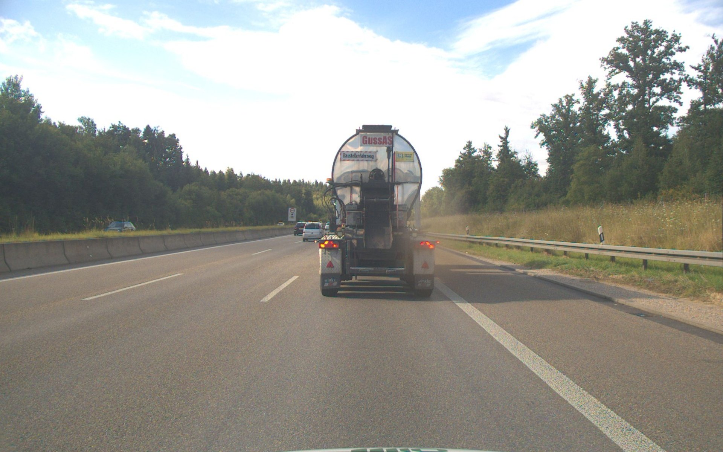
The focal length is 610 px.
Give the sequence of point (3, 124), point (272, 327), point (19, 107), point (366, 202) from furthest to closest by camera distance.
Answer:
point (19, 107)
point (3, 124)
point (366, 202)
point (272, 327)

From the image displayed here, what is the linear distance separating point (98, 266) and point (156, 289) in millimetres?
8064

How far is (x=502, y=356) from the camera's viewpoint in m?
7.10

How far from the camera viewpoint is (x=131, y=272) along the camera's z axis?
18151 mm

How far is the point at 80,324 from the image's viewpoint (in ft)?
29.8

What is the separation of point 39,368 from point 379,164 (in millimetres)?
8214

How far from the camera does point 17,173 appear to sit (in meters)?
56.1

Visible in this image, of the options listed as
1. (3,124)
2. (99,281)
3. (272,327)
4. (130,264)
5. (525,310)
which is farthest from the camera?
(3,124)

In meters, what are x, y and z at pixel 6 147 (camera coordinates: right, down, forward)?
(-32.33, -6.40, 54.54)

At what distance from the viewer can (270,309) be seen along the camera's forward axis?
10.8 metres

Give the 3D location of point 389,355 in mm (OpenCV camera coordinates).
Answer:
(261, 1477, 7115)

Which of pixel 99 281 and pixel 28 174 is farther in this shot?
pixel 28 174

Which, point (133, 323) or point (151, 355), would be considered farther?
point (133, 323)

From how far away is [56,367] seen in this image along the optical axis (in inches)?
249

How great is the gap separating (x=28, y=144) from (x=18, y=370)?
59731mm

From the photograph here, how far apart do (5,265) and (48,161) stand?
51340mm

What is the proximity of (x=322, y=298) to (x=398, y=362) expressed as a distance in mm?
6076

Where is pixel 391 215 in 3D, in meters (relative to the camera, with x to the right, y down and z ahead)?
(0.50, -0.14, 12.82)

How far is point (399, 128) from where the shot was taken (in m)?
13.0

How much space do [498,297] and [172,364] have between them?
807 centimetres

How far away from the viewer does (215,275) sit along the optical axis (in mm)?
17705

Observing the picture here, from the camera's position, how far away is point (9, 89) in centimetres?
6068

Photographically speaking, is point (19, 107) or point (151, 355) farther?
point (19, 107)
